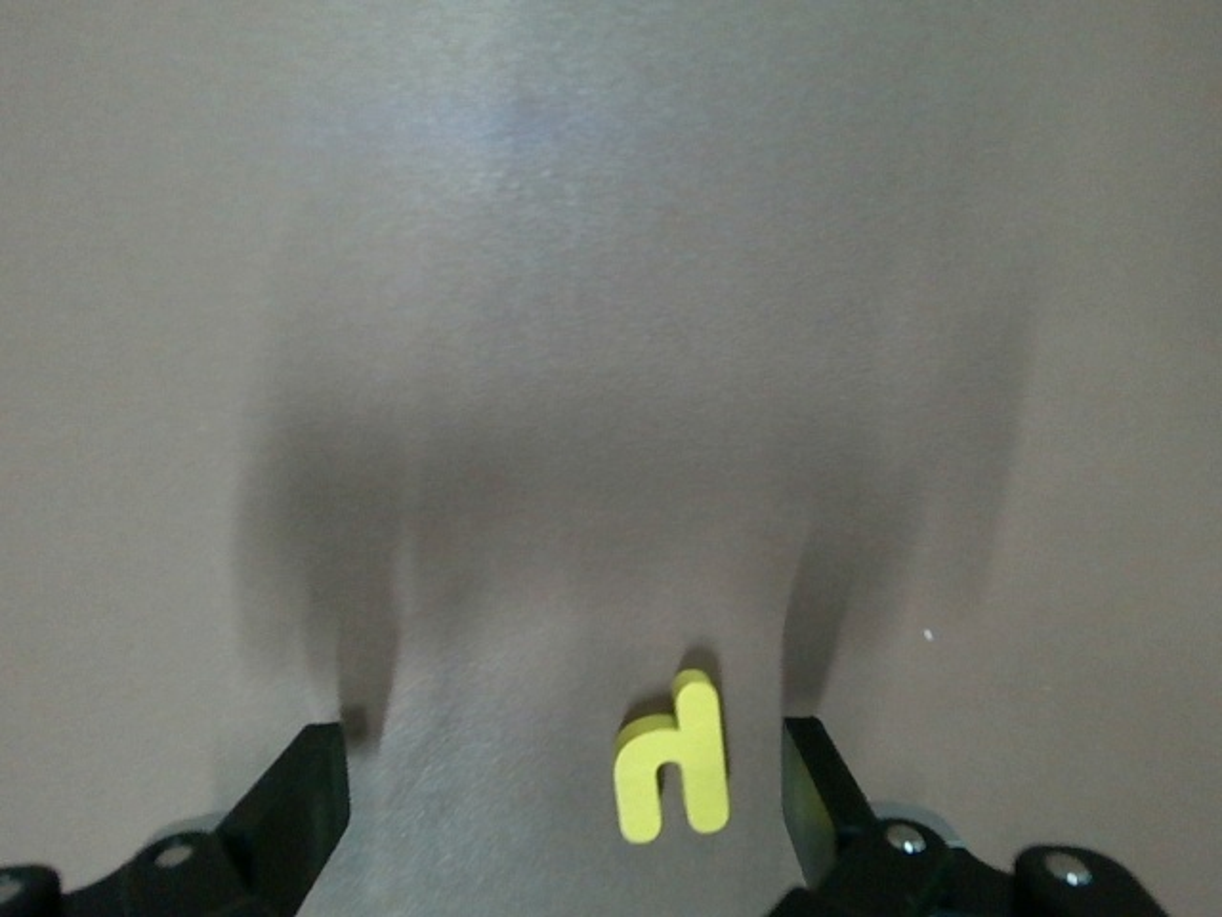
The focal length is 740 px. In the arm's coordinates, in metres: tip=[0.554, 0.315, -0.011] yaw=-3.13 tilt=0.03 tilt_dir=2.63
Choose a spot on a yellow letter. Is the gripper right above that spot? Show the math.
Yellow letter: at (684, 740)
Where the gripper would land: (566, 730)
Error right in the image ≈ 0.025 m
Error up in the image ≈ 0.005 m
Image right, in the arm's axes = (cos(yaw), sin(yaw)) = (cos(-3.13), sin(-3.13)) = (-1.000, -0.012)
Image up, in the arm's axes = (-sin(yaw), cos(yaw)) = (0.012, -1.000)
Move = error right · image right + error up · image up = 0.025 · (-1.000, -0.012) + 0.005 · (0.012, -1.000) = (-0.025, -0.005) m
Goal = tip + move = (0.554, 0.315) + (-0.025, -0.005) = (0.529, 0.310) m
Distance to move = √((-0.025)² + (-0.005)²) = 0.025 m
Lined up (within 0.02 m)? 0.025 ≥ 0.02, so no
